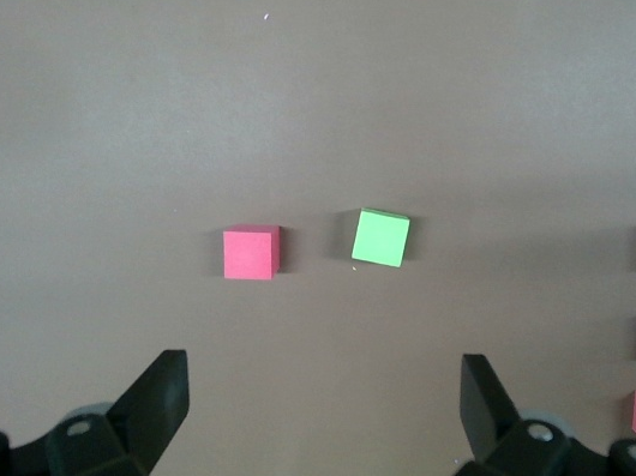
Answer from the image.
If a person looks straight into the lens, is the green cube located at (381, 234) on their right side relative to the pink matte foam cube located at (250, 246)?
no
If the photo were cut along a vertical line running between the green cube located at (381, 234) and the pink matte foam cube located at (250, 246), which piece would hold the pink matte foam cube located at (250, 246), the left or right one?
left
